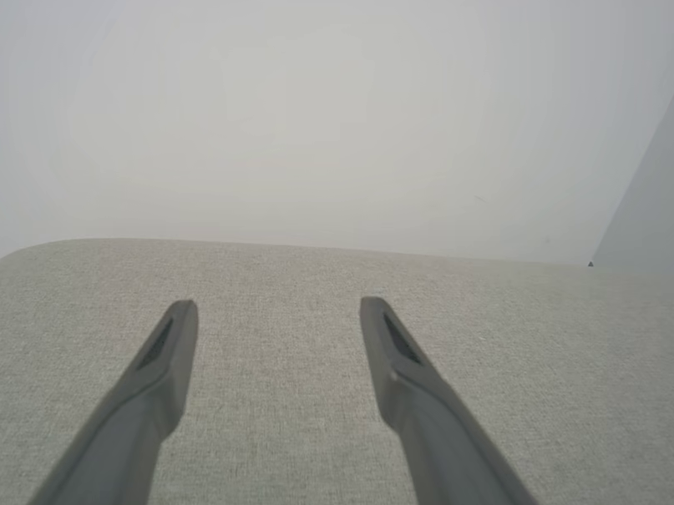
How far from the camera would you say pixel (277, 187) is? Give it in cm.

63.2 cm.

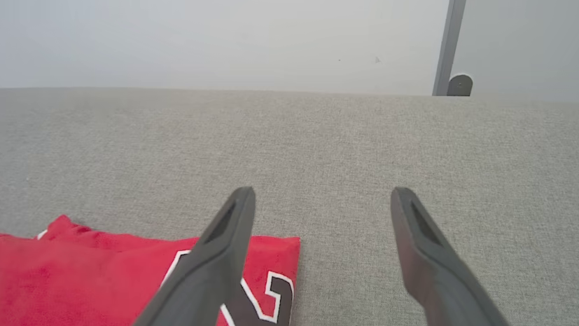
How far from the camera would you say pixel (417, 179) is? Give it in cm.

29.9 cm.

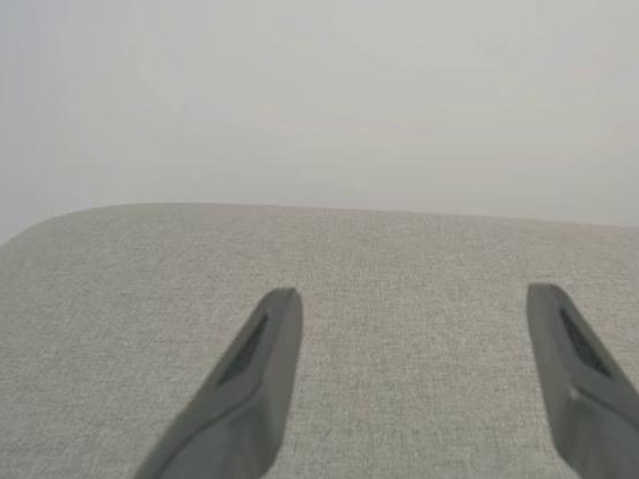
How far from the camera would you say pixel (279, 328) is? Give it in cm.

9.9 cm.

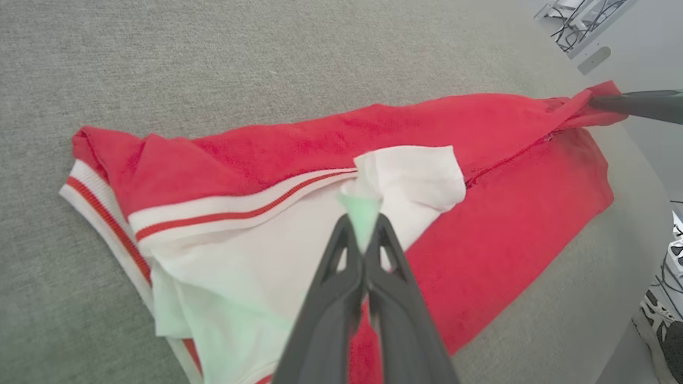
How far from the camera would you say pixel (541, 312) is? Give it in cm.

26.1 cm.

